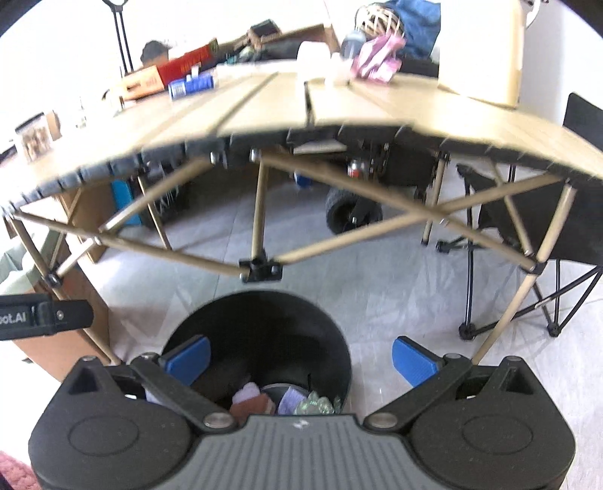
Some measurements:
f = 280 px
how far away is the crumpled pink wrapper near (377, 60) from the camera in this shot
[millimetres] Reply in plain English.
Along the camera's viewing axis, the crumpled pink wrapper near (377, 60) is 280 millimeters out.

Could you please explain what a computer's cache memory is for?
Cache memory keeps frequently used data close to the processor so it can be accessed more quickly.

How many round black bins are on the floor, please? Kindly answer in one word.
One

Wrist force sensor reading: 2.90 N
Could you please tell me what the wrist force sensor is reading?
2.90 N

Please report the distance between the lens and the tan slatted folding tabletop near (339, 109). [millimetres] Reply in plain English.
Judging by eye, the tan slatted folding tabletop near (339, 109) is 171 millimeters from the camera.

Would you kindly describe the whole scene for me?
A black gripper is in front of a wooden slatted folding table that has assorted items piled on top, including a crumpled pink item and a large cream container. Below the table, a round black bin with a few small objects inside stands on a grey tiled floor. A black folding chair is on the right.

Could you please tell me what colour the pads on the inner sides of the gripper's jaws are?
Bright blue

